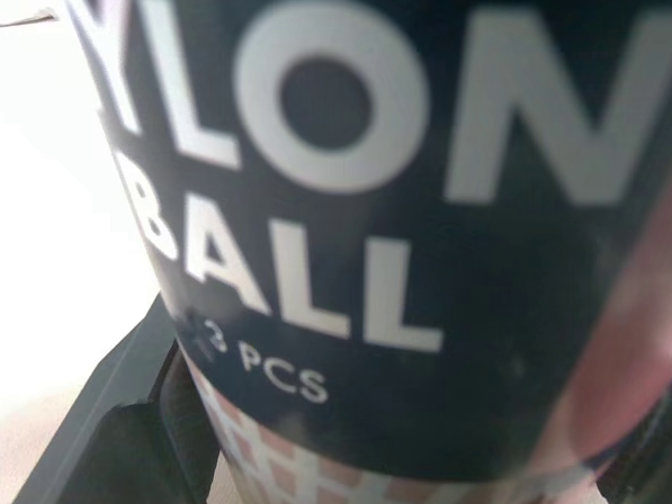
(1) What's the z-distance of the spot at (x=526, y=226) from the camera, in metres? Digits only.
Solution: 0.035
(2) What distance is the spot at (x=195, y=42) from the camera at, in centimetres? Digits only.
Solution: 3.4
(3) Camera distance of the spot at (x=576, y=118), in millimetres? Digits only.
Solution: 31
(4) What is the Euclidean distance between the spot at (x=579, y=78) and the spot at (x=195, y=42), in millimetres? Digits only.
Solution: 28
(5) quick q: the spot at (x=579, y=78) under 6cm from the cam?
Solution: Yes.
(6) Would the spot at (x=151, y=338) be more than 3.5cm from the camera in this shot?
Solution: Yes.
